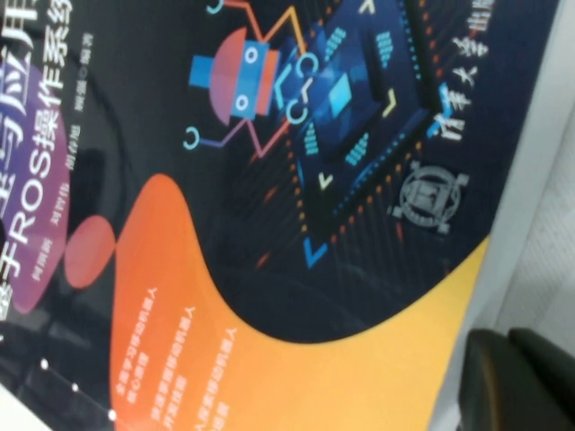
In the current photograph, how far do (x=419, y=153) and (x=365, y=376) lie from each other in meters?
0.052

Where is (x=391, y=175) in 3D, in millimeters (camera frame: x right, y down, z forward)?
(23, -11, 120)

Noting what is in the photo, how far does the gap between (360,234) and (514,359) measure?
0.135 ft

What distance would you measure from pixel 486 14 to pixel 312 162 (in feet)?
0.157

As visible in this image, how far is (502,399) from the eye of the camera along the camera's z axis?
0.089 metres

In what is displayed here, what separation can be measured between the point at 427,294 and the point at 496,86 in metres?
0.044

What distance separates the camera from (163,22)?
157 millimetres

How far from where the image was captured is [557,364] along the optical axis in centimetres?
9.9

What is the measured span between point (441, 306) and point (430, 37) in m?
0.056

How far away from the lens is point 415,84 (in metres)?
0.116

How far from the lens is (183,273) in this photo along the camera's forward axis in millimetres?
155

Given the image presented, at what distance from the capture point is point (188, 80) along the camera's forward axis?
15.2 centimetres

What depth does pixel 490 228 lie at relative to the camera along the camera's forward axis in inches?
4.32

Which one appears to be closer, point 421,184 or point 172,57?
point 421,184

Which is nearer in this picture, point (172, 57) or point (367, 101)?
point (367, 101)

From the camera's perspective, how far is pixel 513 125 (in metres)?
0.107

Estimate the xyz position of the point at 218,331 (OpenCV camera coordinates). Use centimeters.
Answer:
(-1.8, 2.8, 14.9)

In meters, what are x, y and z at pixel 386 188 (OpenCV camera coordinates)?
(0.022, -0.009, 0.121)

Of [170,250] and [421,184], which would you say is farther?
[170,250]

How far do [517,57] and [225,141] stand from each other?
73 mm

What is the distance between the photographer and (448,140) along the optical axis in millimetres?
113
